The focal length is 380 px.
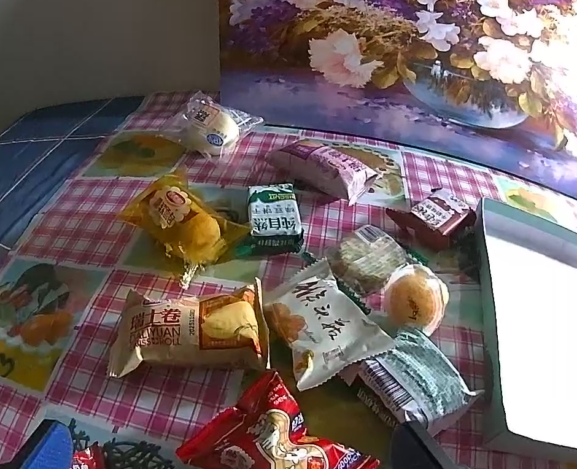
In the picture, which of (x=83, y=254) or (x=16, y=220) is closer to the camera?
(x=83, y=254)

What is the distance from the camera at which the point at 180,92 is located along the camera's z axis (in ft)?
1.838

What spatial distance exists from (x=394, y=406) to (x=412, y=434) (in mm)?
110

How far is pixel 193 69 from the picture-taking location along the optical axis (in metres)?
0.554

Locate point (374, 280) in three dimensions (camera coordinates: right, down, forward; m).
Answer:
(0.062, 0.031, 0.266)

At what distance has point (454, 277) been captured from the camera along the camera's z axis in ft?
0.976

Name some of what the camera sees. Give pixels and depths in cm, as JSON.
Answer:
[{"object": "white-green packet", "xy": [423, 379], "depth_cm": 19.7}, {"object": "green milk carton", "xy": [274, 220], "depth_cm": 29.7}, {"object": "red packet", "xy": [279, 466], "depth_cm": 14.3}, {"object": "Swiss roll packet", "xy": [194, 333], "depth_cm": 20.7}]

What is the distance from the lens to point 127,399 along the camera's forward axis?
8.04 inches

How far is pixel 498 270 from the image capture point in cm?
30.2

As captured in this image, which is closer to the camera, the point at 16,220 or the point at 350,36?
the point at 16,220

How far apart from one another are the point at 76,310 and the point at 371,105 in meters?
0.394

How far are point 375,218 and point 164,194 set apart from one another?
0.188 metres

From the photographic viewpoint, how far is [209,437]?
16.4cm

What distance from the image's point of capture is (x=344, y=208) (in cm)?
35.4

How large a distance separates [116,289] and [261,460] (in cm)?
18.7

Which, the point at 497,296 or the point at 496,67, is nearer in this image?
the point at 497,296

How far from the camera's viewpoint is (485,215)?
0.340 meters

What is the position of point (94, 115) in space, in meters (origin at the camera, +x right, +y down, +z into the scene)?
(-0.302, -0.211, 0.540)
